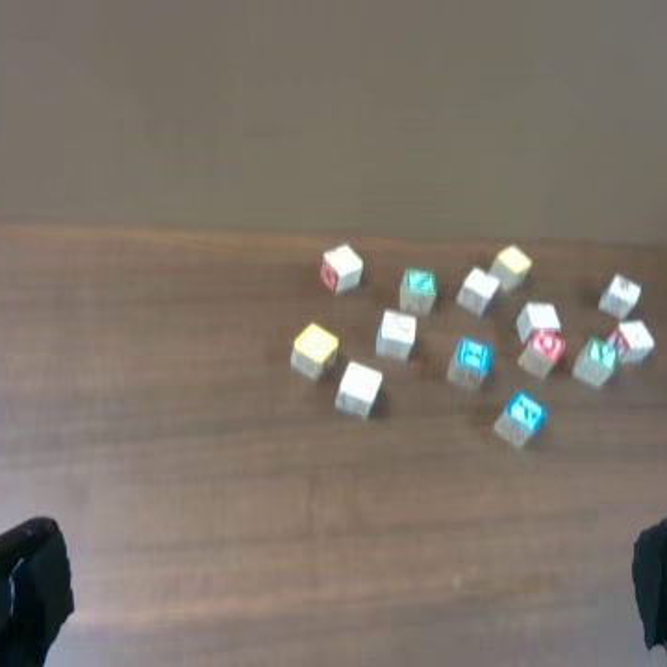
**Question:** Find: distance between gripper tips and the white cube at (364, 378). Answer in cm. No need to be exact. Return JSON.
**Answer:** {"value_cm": 41}

